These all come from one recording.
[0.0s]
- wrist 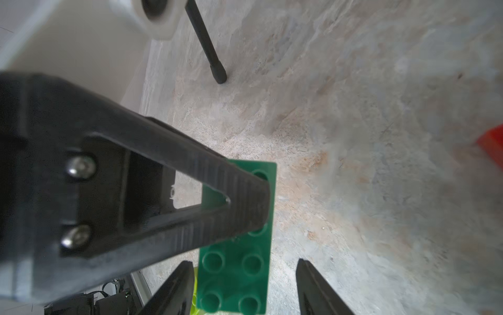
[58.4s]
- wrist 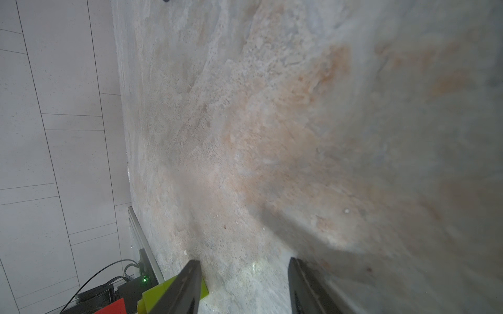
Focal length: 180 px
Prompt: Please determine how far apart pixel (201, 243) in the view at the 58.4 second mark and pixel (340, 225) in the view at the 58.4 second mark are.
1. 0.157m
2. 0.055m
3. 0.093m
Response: 1

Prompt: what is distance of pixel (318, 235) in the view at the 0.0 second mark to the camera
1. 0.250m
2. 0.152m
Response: 2

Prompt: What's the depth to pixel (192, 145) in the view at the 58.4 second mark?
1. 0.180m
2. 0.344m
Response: 1

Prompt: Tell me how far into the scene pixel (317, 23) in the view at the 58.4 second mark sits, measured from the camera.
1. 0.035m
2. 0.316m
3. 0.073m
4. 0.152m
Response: 3

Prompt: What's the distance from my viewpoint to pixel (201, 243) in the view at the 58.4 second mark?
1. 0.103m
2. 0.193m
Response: 2

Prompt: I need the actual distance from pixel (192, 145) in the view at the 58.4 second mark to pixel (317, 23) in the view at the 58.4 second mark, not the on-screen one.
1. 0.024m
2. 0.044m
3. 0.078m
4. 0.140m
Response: 4

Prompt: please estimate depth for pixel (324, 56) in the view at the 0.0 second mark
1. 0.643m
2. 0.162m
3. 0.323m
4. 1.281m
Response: 2

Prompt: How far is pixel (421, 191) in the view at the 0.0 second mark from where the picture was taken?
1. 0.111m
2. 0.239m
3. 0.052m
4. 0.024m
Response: 1

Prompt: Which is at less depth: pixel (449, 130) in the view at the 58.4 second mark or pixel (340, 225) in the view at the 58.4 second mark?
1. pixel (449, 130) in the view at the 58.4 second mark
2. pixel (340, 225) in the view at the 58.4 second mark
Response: 1

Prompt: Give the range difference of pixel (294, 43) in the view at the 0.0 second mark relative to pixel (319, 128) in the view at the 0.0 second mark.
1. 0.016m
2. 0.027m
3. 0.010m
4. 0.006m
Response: 2

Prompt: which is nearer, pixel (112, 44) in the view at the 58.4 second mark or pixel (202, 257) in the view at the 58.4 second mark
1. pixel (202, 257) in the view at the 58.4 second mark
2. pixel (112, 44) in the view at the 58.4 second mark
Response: 1

